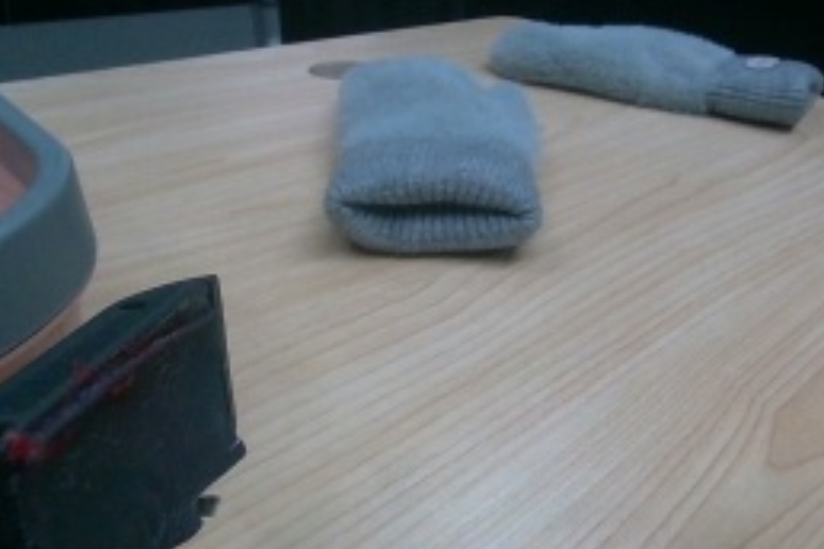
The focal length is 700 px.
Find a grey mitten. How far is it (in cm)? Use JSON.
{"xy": [439, 138], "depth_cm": 28.4}
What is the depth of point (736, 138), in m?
0.415
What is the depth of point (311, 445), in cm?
18.2
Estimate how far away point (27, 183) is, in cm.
11.1
